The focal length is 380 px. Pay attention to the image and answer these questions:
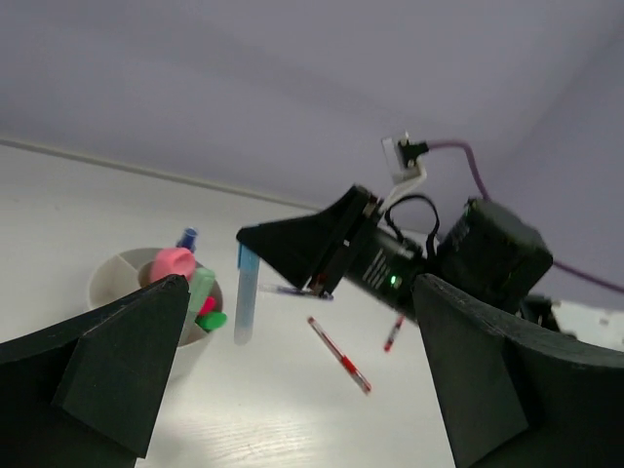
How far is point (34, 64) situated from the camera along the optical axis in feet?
1.950

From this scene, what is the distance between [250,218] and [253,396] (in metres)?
0.374

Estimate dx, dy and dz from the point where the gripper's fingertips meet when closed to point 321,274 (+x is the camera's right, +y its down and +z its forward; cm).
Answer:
(1.1, 1.3, 17.1)

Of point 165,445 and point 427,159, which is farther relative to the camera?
point 427,159

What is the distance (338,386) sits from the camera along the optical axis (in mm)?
563

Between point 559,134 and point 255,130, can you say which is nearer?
point 255,130

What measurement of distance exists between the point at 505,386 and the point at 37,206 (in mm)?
651

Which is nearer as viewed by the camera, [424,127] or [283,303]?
[283,303]

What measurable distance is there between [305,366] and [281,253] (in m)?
0.291

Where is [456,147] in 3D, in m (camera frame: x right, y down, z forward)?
(0.361, -0.233, 0.966)

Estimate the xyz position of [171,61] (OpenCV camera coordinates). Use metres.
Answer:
(-0.246, -0.304, 0.649)

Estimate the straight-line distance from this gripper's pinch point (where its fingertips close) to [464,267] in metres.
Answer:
0.180

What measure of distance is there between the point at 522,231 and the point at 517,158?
2.780 feet

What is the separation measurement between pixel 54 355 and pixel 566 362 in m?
0.095

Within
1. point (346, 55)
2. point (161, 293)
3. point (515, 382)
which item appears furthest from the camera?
point (346, 55)

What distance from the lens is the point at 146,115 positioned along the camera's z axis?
69.7cm

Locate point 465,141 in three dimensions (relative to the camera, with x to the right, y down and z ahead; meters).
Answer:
(0.382, -0.247, 0.961)

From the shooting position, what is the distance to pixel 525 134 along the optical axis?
1.000 m

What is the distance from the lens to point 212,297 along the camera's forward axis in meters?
0.424

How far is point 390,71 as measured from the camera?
0.777 m

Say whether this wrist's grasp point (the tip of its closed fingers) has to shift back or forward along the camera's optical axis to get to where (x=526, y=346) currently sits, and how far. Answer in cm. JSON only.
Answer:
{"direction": "back", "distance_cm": 7.4}

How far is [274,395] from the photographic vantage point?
504 mm

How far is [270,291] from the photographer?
64.1 cm

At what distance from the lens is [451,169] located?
1013 millimetres

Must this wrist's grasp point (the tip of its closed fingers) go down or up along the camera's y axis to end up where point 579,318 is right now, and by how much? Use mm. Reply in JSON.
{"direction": "down", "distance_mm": 50}

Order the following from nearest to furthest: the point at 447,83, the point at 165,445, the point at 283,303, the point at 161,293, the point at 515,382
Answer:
1. the point at 515,382
2. the point at 161,293
3. the point at 165,445
4. the point at 283,303
5. the point at 447,83
